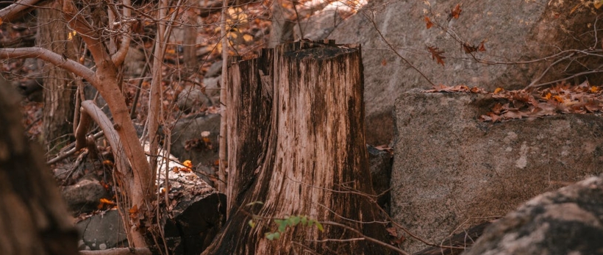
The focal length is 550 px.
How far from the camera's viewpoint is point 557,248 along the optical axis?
1.75 m

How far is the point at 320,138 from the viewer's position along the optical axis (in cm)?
413

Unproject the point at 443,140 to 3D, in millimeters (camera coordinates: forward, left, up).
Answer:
(4922, -1271, -118)

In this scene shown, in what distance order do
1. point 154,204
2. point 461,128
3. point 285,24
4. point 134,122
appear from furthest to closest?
point 285,24, point 134,122, point 154,204, point 461,128

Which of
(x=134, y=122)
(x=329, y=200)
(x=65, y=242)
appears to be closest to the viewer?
(x=65, y=242)

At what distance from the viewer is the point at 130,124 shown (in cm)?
554

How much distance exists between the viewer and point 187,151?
316 inches

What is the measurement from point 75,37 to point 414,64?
4.09 metres

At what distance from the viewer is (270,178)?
4407mm

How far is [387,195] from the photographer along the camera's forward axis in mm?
5286

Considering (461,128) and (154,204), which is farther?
(154,204)

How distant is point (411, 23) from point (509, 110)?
8.57 feet

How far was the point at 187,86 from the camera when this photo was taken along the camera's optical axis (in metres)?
10.9

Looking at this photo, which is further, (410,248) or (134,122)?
(134,122)

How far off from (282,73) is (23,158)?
2.91 meters

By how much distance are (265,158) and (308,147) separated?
0.55 m

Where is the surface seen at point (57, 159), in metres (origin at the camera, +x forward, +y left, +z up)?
(6.86, 3.03, -0.40)

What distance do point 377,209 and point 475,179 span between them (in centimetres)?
93

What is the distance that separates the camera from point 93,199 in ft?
23.9

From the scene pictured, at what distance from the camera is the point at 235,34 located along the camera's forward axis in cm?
1050

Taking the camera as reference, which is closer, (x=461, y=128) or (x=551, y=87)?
(x=461, y=128)

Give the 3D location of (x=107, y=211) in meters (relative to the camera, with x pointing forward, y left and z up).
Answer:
(6.62, 2.33, -1.01)

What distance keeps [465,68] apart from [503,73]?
47 centimetres
